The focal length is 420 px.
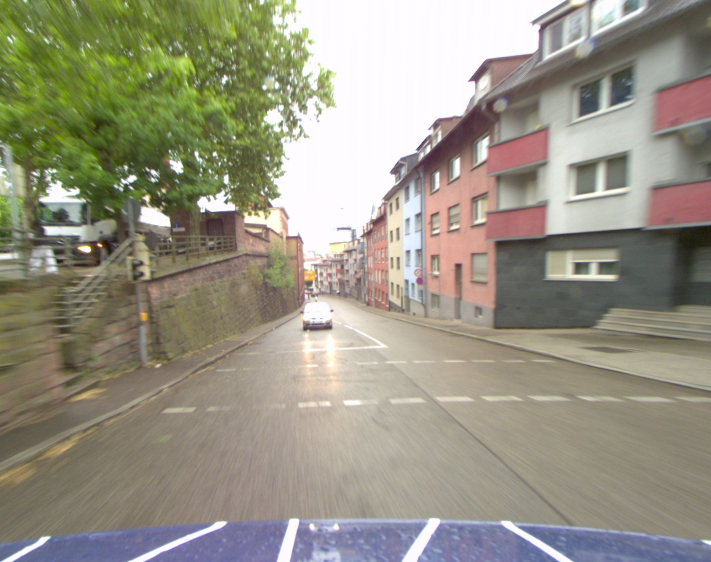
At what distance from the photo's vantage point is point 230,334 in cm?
1858

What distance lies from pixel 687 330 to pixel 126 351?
15144 mm

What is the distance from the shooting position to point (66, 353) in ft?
23.3

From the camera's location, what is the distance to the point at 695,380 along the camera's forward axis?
8.37 metres

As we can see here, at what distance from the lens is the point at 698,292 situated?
1416 cm

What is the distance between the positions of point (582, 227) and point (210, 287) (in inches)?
551

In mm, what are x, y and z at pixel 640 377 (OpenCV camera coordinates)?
(5383, 1894, 8843)

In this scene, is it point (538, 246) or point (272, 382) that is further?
point (538, 246)

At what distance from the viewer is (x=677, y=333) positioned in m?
13.0

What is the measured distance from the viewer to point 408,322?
27.3 metres

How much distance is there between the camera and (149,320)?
1064 centimetres

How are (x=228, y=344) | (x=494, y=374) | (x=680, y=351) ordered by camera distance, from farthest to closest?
(x=228, y=344), (x=680, y=351), (x=494, y=374)

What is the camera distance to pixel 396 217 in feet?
142

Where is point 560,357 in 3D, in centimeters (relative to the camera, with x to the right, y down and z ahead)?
(495, 196, 1112)

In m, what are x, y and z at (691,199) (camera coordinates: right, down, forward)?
(8.98, -2.15, 13.14)

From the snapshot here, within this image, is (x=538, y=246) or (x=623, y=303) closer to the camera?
(x=623, y=303)

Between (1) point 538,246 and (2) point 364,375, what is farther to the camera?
(1) point 538,246

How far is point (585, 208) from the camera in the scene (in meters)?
15.7

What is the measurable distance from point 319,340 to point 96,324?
9572 millimetres

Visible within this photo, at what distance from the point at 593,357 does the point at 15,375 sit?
12.0 metres

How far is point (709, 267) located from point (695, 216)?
1.94 m

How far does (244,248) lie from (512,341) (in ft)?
60.3

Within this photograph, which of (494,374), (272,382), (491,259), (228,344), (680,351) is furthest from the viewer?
(491,259)
